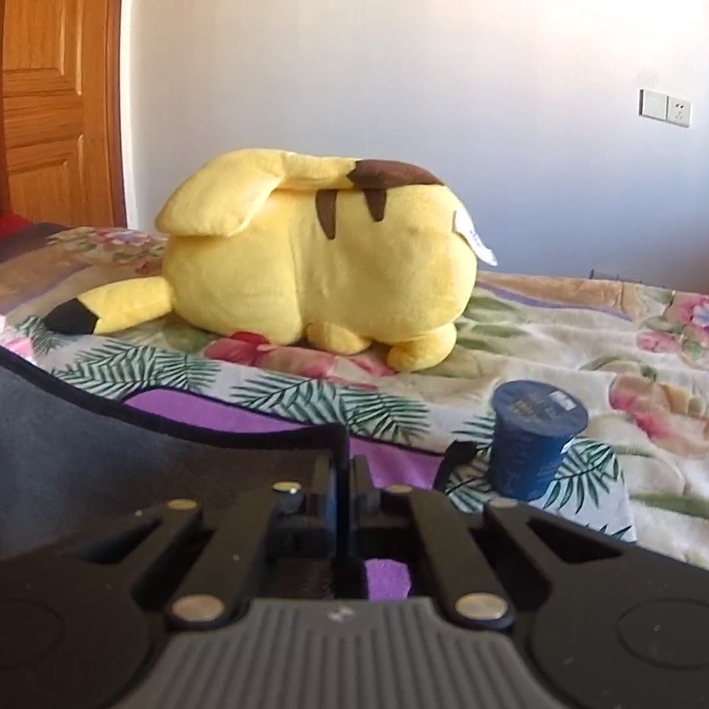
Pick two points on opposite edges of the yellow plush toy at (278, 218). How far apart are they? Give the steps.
Physical size ≈ 21.5 cm
Edge pixels: (265, 337), (286, 152)
Size in the image = √((286 - 265)² + (337 - 152)²) = 186 px
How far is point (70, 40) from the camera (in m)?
1.241
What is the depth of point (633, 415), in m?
0.432
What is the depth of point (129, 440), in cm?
17.9
